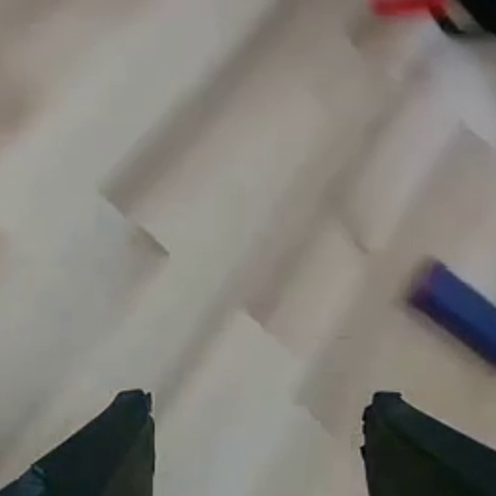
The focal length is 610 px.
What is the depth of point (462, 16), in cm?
40.6
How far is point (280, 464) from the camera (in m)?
0.280
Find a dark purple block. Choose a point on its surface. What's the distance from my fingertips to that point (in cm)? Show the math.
Where the fingertips would meet: at (262, 418), depth: about 11.0 cm
Dark purple block: at (470, 319), depth: about 32.2 cm
Ahead = object depth - fingertip depth = 32.2 - 11.0 = 21.2 cm
Right of the fingertips: about 13.0 cm
Down from the fingertips: about -1.5 cm
Total distance = sqrt(ahead^2 + right^2 + down^2) = sqrt(21.2^2 + 13.0^2 + (-1.5)^2) = 24.9 cm
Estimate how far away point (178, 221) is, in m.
0.295
